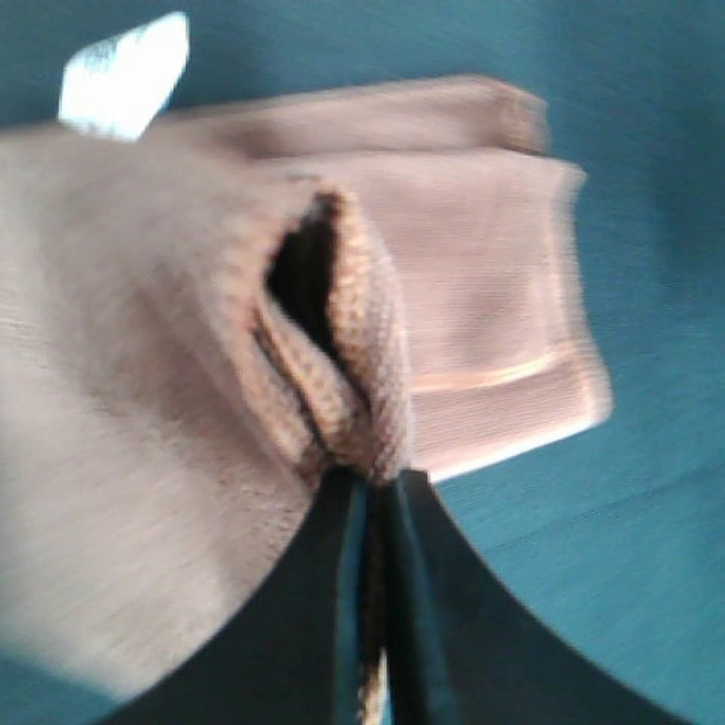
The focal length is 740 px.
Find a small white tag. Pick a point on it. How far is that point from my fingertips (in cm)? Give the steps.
Where the fingertips would meet: at (371, 525), depth ≈ 12.1 cm
Small white tag: at (123, 68), depth ≈ 21.1 cm
Forward = object depth - fingertip depth = 21.1 - 12.1 = 9.0 cm
Right of the fingertips ≈ -7.0 cm
Down from the fingertips ≈ -10.5 cm
Straight-line distance = √(forward² + right² + down²) = √(9.0² + (-7.0)² + (-10.5)²) = 15.5 cm
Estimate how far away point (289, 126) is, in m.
0.23
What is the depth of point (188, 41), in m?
0.22
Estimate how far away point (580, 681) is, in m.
0.07
